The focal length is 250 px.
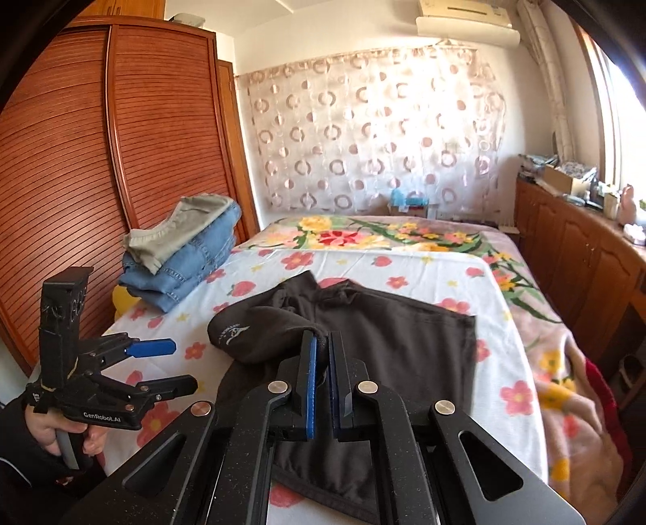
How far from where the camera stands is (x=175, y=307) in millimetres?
342

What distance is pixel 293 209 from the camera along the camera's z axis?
2.314 m

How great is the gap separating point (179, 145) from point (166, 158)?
10.9 centimetres

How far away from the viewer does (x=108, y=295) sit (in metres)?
0.641

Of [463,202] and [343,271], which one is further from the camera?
[463,202]

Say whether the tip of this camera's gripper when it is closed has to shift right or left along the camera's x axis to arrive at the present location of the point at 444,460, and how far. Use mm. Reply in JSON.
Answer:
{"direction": "right", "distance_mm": 32}

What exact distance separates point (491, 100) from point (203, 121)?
203.4cm

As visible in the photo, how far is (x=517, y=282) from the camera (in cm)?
73.7

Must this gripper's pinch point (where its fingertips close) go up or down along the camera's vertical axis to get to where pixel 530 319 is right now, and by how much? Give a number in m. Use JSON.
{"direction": "down", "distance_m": 0.074}

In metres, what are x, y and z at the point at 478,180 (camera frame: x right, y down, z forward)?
(1.270, -0.807, 1.669)

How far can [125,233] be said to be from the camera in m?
0.698

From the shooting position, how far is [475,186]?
1702 mm

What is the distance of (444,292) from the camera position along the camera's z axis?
0.933ft

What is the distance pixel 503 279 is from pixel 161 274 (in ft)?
3.303

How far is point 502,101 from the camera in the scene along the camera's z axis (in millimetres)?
1261

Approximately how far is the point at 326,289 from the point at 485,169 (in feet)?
6.689

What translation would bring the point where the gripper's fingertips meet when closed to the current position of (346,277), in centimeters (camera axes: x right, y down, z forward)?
(3.5, -4.2, 21.5)

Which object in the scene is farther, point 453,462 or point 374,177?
point 374,177

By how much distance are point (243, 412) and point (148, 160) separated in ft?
3.534

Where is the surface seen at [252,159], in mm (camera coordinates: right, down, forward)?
(-618, -1141, 2180)

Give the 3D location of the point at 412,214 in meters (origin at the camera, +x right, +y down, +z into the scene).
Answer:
(0.687, -0.495, 1.794)

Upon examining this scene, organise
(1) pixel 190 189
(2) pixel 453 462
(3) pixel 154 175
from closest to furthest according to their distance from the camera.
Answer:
(2) pixel 453 462 → (3) pixel 154 175 → (1) pixel 190 189

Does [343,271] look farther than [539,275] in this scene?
No

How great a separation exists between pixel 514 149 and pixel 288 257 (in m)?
2.152

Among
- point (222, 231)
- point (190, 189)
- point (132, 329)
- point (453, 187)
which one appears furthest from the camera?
point (453, 187)

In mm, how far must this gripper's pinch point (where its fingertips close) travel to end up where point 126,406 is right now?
156

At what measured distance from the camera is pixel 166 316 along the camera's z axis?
324mm
